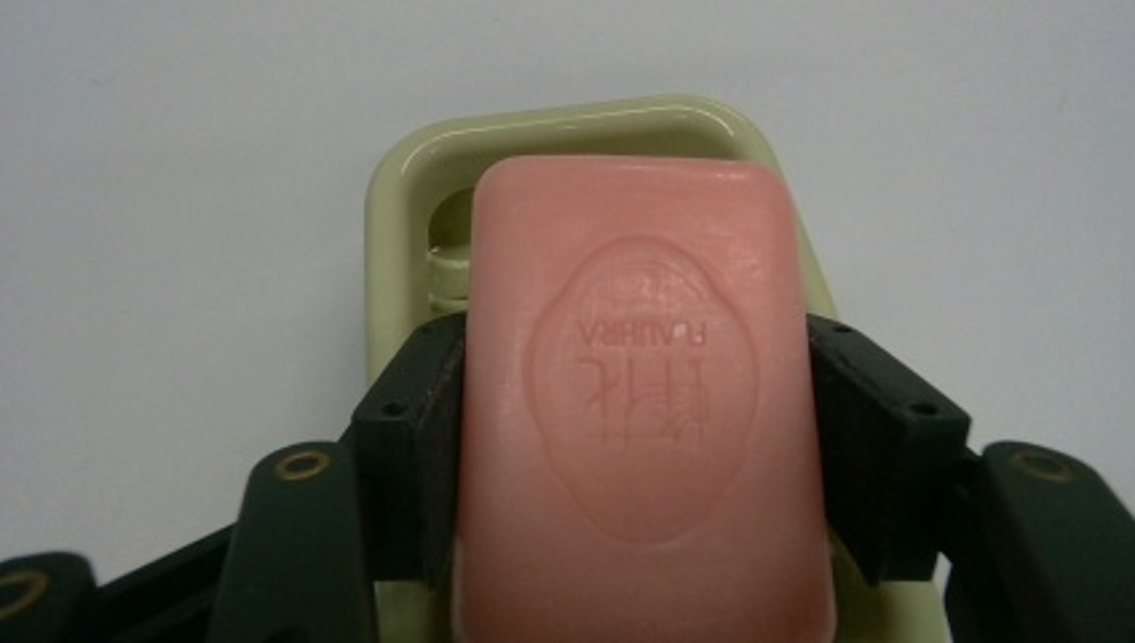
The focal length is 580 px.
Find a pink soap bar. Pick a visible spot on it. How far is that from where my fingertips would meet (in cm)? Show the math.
Where the fingertips would meet: at (617, 360), depth ≈ 11.4 cm
Pink soap bar: at (643, 531), depth ≈ 7.4 cm
Ahead = object depth - fingertip depth = 7.4 - 11.4 = -4.0 cm
Right of the fingertips ≈ 0.0 cm
Down from the fingertips ≈ 1.9 cm
Distance = √(ahead² + right² + down²) = √((-4.0)² + 0.0² + 1.9²) = 4.4 cm
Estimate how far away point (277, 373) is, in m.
0.134
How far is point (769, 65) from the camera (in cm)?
17.2
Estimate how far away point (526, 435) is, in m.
0.077
